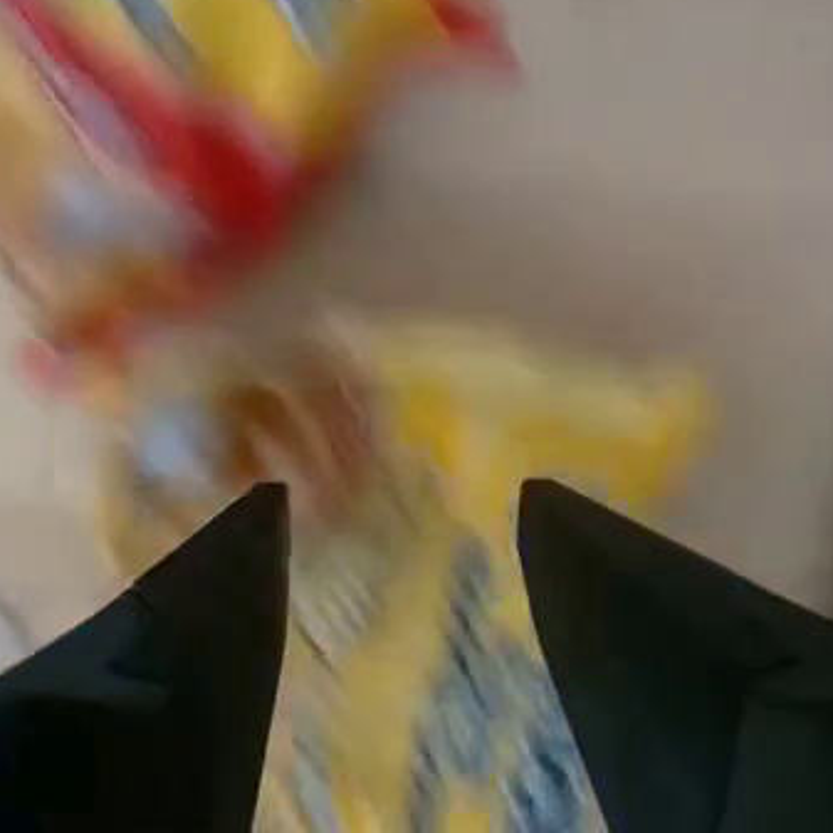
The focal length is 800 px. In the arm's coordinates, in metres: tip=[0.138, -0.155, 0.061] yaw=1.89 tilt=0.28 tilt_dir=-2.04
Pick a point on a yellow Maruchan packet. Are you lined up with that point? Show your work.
Yellow Maruchan packet: at (406, 416)
Spot straight below the gripper: (440, 416)
Error right in the image ≈ -0.008 m
Error up in the image ≈ -0.001 m
Image right, in the arm's axes = (cos(yaw), sin(yaw)) = (cos(1.89), sin(1.89)) = (-0.314, 0.949)
Image up, in the arm's axes = (-sin(yaw), cos(yaw)) = (-0.949, -0.314)
Move = error right × image right + error up × image up = -0.008 × (-0.314, 0.949) + (-0.001) × (-0.949, -0.314) = (0.003, -0.007) m
Goal = tip + move = (0.138, -0.155) + (0.003, -0.007) = (0.141, -0.162) m
Distance to move = √(0.003² + (-0.007)²) = 0.008 m
Lined up (within 0.02 m)? 0.008 < 0.02, so yes
